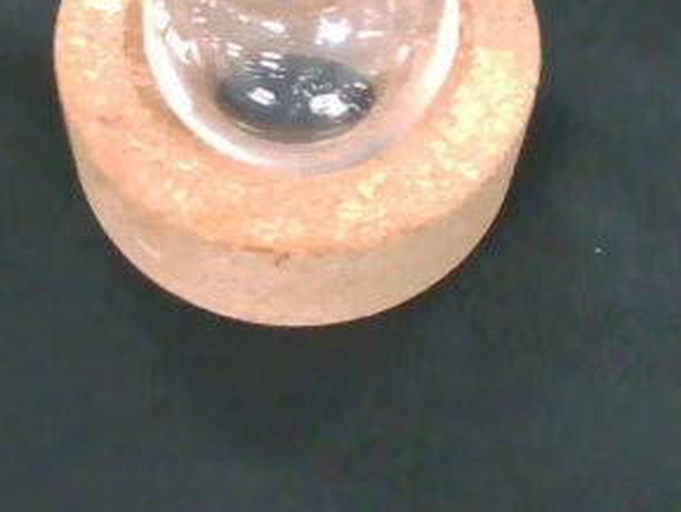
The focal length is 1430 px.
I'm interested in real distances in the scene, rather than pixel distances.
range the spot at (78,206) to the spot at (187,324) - 2.9 cm
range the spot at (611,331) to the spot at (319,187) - 5.8 cm
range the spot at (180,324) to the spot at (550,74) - 8.3 cm
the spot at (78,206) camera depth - 24.7 cm
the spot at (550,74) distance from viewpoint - 26.4 cm
